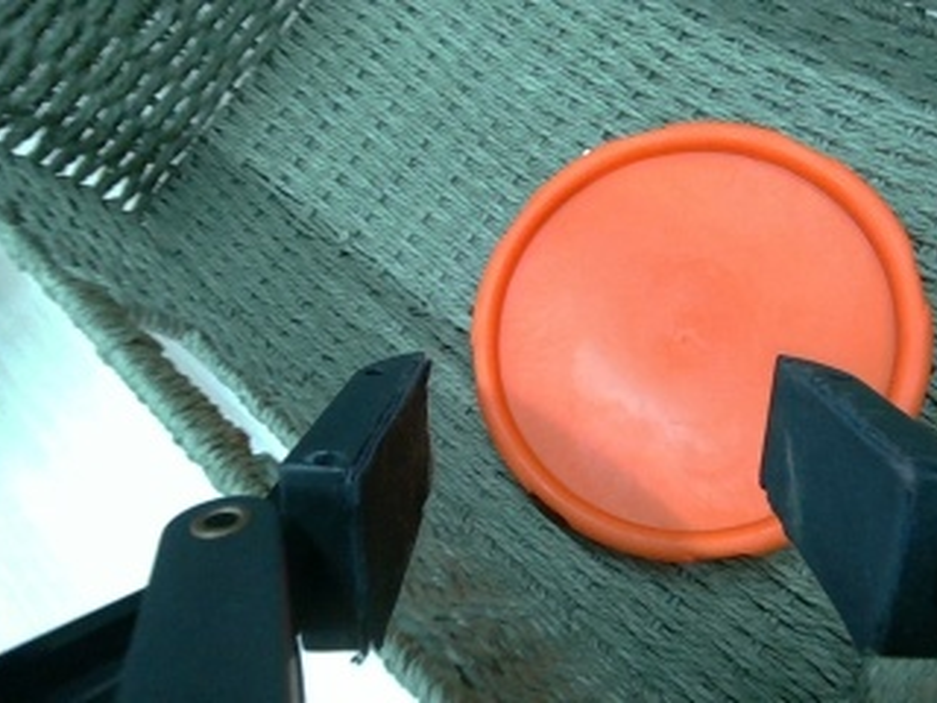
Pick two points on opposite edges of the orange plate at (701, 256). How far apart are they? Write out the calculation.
Actual size ≈ 15.0 cm
Edges: (535, 497), (853, 173)
Size in the image = √((853 - 535)² + (497 - 173)²) = 454 px
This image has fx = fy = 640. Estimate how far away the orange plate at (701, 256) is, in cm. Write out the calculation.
Distance = focal length · actual size / size in the image = 640 · 15.0 / 454 = 21.1 cm
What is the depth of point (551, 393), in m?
0.23
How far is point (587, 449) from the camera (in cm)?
22.0
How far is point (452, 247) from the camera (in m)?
0.27
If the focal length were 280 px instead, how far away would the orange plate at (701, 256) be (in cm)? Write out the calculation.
Distance = focal length · actual size / size in the image = 280 · 15.0 / 454 = 9.3 cm
